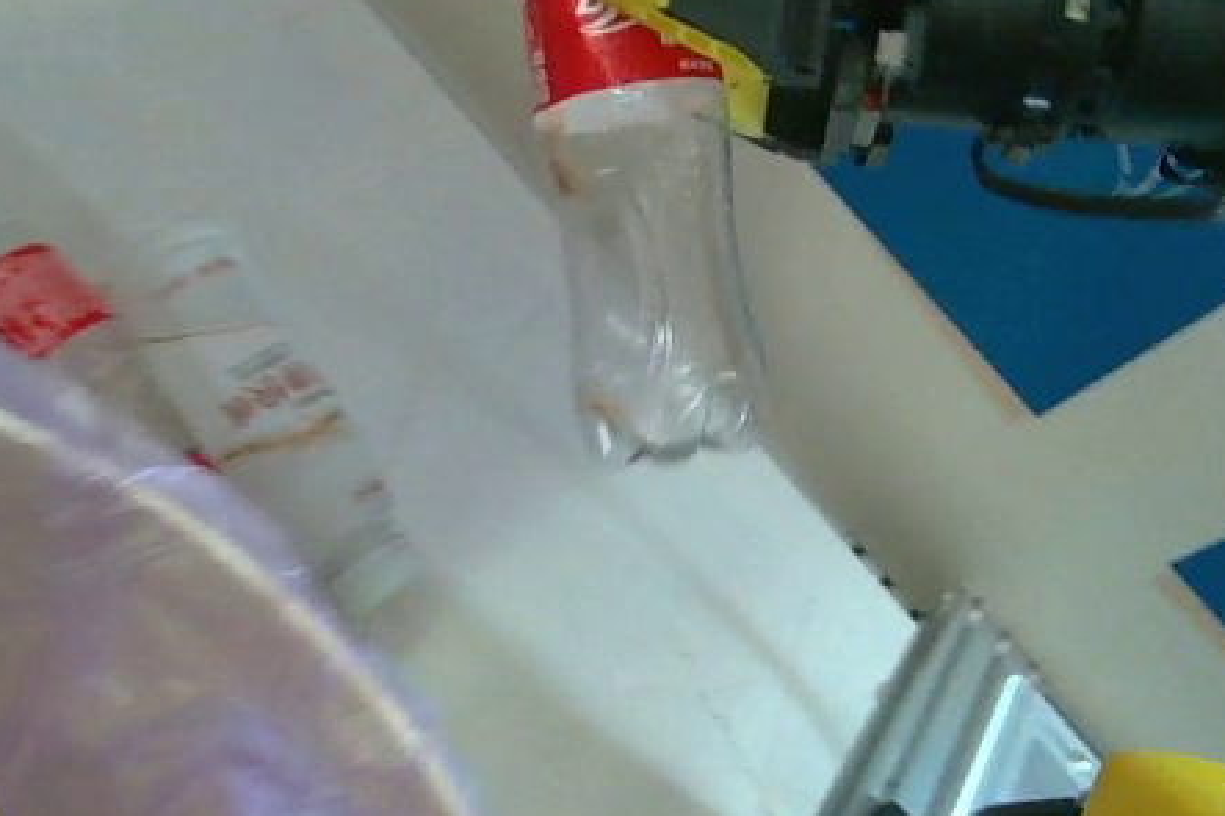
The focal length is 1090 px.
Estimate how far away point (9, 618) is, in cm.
19.2
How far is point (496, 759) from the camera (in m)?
0.513
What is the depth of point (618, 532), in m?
0.632
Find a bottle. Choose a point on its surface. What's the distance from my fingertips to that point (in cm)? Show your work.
Where the fingertips would meet: at (534, 812), depth ≈ 9.4 cm
Bottle: at (634, 117), depth ≈ 33.4 cm
Ahead = object depth − fingertip depth = 33.4 − 9.4 = 24.0 cm
Right of the fingertips ≈ 3.5 cm
Down from the fingertips ≈ -12.4 cm
Distance = √(ahead² + right² + down²) = √(24.0² + 3.5² + (-12.4)²) = 27.2 cm
